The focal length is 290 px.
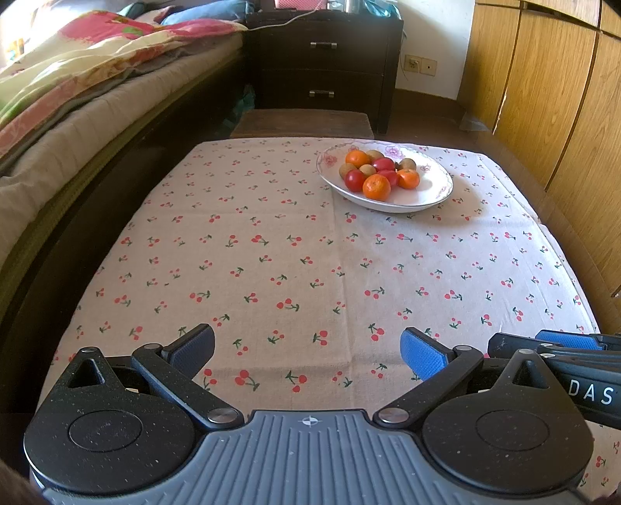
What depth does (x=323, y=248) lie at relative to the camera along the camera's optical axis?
300 mm

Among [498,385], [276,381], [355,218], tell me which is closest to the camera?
[498,385]

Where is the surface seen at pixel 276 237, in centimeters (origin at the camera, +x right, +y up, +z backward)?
(-3.6, 2.8, -31.0)

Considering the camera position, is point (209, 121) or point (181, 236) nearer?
point (181, 236)

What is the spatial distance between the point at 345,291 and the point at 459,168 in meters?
0.349

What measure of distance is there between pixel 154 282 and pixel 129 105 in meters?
0.281

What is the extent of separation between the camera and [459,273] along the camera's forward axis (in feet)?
0.914

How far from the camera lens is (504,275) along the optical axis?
0.907ft

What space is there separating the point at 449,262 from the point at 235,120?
0.894 meters

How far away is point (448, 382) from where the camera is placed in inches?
2.84

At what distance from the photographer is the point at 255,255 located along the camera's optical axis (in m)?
0.290

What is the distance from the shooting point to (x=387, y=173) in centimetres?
35.9

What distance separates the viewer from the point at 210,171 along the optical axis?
41.3 cm

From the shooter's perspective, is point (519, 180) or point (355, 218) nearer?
point (355, 218)

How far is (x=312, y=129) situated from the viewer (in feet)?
1.710

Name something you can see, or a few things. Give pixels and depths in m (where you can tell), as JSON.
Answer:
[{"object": "table", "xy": [272, 264], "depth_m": 0.282}, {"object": "white plate", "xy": [435, 194]}]

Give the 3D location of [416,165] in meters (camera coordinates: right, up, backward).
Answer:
(0.162, 0.148, -0.403)

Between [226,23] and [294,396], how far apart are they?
958mm
